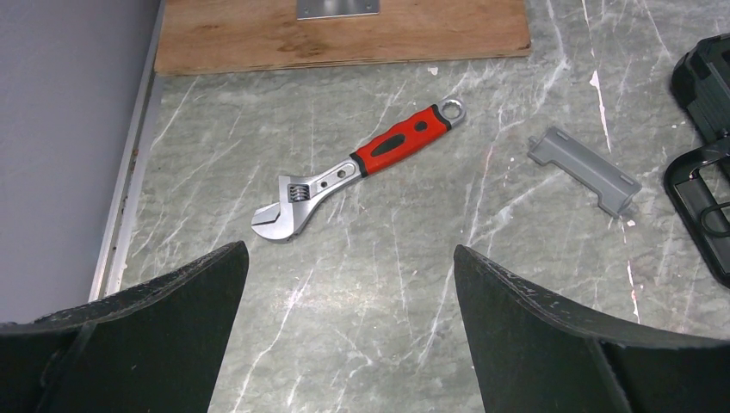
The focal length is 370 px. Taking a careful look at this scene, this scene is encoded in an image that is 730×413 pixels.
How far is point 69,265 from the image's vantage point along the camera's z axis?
38.7 centimetres

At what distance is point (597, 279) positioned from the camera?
347 mm

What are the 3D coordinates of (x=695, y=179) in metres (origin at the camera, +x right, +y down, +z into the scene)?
(0.312, -0.028, 0.345)

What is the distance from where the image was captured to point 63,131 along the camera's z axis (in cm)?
37.7

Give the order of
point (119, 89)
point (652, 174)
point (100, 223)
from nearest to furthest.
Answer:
1. point (652, 174)
2. point (100, 223)
3. point (119, 89)

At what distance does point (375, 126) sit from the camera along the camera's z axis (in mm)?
410

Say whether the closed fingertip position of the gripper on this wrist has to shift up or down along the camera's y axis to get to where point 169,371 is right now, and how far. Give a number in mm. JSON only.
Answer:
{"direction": "down", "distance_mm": 23}

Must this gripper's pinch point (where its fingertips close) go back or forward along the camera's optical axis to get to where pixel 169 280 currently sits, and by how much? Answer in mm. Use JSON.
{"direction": "back", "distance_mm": 48}

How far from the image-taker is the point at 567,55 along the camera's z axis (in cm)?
41.9

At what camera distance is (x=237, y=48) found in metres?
0.440

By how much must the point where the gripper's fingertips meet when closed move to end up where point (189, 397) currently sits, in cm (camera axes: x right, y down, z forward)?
(-4.2, 3.5, -4.7)

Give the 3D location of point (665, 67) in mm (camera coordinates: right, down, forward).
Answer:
(333, -156, 406)

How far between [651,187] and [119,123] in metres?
0.598

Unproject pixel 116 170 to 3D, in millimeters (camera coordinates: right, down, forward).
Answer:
(-298, -46, 443)

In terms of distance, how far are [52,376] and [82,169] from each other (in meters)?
0.435

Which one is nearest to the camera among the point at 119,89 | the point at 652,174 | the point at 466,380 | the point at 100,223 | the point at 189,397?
the point at 189,397

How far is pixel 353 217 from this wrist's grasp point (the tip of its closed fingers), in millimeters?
233

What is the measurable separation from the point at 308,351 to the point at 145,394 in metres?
0.282

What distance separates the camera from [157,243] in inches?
15.36

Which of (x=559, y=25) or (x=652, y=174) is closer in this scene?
(x=652, y=174)

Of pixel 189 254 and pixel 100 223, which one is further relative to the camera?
pixel 100 223

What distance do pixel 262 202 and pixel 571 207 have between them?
0.315 metres

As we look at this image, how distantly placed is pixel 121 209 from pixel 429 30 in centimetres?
41.0

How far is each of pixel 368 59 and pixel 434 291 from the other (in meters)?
0.268

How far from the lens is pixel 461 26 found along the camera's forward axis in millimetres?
427

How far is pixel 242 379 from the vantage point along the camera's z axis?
345 millimetres

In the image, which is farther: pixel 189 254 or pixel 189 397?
pixel 189 254
